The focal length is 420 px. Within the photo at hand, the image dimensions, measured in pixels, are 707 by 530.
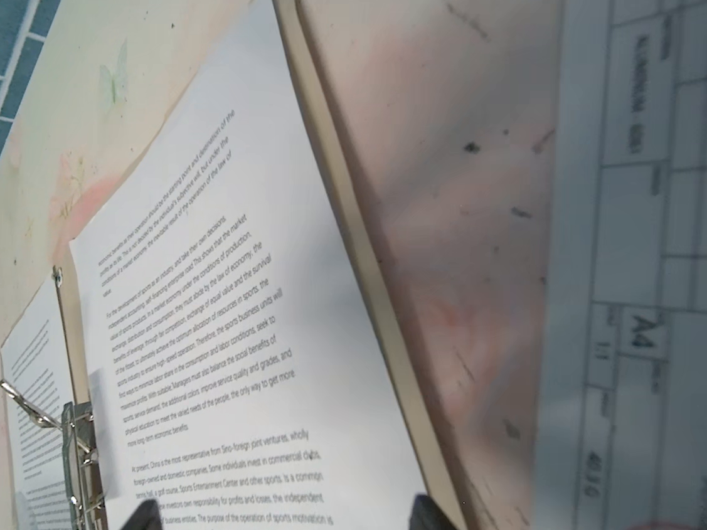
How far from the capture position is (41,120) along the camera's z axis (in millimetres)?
324

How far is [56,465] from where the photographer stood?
29.7 cm

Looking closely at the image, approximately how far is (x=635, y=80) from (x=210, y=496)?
19.5 centimetres

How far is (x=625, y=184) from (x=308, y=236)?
0.085 metres

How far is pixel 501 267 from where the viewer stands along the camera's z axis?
0.368 feet

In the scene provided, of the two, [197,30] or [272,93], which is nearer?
[272,93]

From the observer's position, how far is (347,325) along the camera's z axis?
5.36 inches

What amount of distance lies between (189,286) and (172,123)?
77mm

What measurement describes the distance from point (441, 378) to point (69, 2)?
1.161 feet

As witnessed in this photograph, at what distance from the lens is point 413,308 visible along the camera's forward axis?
0.125m

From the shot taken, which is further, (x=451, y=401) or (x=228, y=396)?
(x=228, y=396)

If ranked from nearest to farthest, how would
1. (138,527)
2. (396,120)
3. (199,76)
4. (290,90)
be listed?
(138,527), (396,120), (290,90), (199,76)

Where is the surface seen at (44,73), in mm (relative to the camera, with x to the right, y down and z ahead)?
(-261, -152, 318)

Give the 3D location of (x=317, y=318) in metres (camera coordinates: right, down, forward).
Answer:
(-0.013, 0.017, 0.143)

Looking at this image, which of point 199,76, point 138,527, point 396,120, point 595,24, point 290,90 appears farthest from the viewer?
point 199,76

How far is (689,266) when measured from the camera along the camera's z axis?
0.094 meters

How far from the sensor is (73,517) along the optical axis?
0.227 metres

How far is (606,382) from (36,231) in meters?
0.409

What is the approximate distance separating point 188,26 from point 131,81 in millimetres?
61

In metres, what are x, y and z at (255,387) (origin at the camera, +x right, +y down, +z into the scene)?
(-0.040, 0.046, 0.162)

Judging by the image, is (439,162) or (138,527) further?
(439,162)

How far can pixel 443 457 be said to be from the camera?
0.119 meters

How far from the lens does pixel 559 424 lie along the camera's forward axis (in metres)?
0.105
